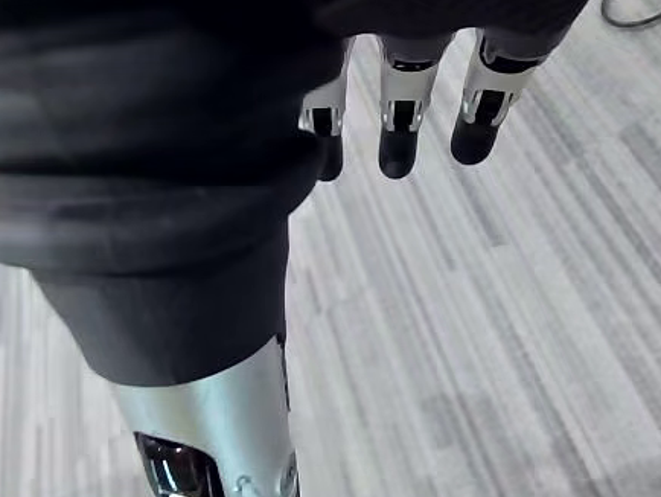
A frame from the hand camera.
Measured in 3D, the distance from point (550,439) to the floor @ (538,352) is 0.104 metres.
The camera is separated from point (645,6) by 0.650 metres.
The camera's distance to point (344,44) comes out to 0.069 metres.
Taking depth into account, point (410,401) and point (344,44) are 0.657 metres apart.
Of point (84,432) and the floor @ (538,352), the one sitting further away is point (84,432).
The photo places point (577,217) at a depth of 0.616 metres.
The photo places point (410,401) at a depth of 0.665 metres.
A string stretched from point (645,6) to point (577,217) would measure 0.305 metres.
